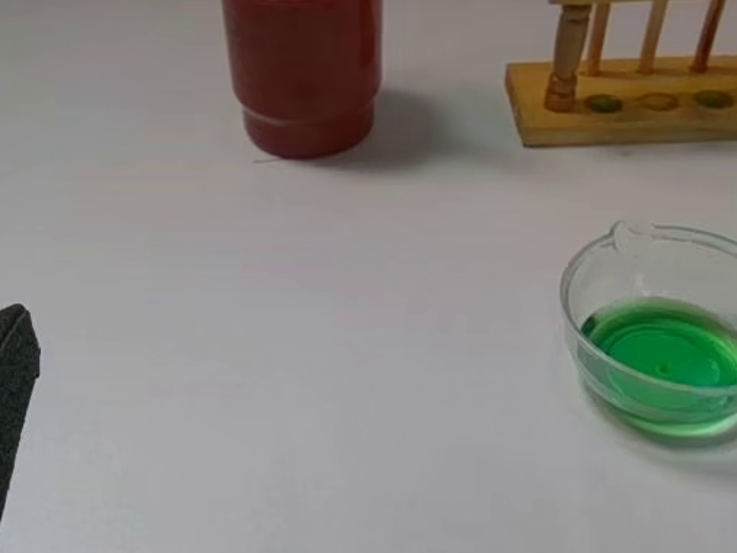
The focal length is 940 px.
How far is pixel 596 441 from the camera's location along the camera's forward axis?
357 mm

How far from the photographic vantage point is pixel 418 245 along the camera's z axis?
44.5cm

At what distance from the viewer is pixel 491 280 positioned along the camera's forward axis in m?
0.426

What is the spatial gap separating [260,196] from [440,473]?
18.7 cm

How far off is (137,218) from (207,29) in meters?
0.186

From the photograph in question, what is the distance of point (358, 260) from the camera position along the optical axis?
43.6cm

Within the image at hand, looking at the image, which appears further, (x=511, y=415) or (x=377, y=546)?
(x=511, y=415)

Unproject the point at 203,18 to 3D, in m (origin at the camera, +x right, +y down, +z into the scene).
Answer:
(-0.106, -0.163, 0.612)

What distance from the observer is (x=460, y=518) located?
0.331 m

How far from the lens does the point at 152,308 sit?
41.3 centimetres

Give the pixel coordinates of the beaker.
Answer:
[679, 272]

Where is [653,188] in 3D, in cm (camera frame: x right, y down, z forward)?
(14.0, -4.2, 47.7)

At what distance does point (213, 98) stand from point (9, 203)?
133 millimetres

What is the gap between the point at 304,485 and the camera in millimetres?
342

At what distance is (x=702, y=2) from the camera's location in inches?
24.22

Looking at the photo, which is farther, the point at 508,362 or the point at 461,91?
the point at 461,91

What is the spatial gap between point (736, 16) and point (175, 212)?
1.217ft

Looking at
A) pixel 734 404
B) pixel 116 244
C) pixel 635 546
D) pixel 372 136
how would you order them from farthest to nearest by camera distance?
pixel 372 136 > pixel 116 244 > pixel 734 404 > pixel 635 546
